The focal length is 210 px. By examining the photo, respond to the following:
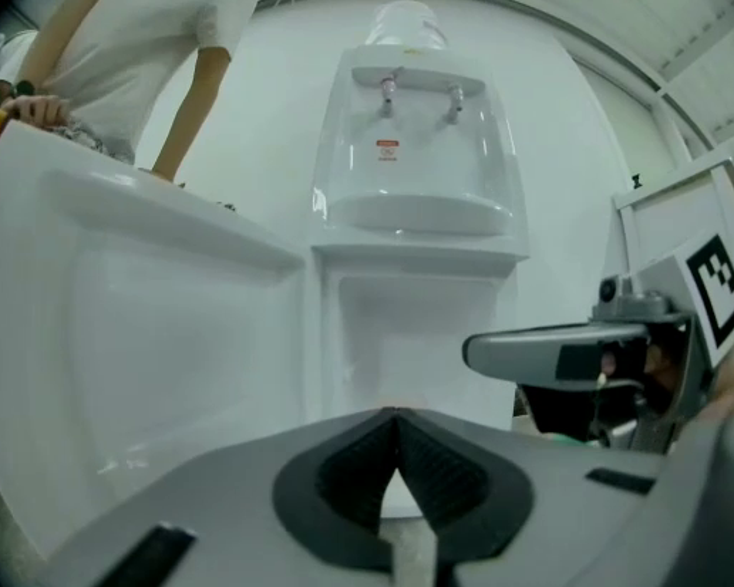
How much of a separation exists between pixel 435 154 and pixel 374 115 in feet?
0.41

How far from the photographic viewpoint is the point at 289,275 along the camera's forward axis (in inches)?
9.89

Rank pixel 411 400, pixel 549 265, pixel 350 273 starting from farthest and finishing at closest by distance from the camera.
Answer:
pixel 549 265
pixel 411 400
pixel 350 273

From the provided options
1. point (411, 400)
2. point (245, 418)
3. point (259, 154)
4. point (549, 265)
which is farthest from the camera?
point (259, 154)

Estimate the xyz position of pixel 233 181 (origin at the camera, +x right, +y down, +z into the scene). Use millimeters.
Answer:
(-452, -374, 638)

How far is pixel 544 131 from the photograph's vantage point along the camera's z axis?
20.78 inches

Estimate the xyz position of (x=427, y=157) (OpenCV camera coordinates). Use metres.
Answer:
(0.087, -0.211, 0.291)

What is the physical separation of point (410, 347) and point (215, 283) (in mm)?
361

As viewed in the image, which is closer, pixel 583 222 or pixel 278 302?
pixel 278 302

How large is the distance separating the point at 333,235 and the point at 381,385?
0.32 m

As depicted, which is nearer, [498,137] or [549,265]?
[498,137]

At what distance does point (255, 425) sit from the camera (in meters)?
0.20

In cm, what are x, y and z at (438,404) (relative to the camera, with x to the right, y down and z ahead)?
(15.1, 24.2, 41.2)

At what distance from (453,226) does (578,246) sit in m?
0.62

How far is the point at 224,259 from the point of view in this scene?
18.1 centimetres

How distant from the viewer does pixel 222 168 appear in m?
0.65

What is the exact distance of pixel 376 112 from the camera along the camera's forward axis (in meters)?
0.30

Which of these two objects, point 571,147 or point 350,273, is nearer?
point 350,273

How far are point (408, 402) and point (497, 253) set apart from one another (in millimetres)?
351

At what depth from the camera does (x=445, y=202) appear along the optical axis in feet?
0.71

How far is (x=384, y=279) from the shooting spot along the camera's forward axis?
29.5cm

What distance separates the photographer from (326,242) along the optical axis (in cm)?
25.3

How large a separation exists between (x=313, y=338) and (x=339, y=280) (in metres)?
0.09
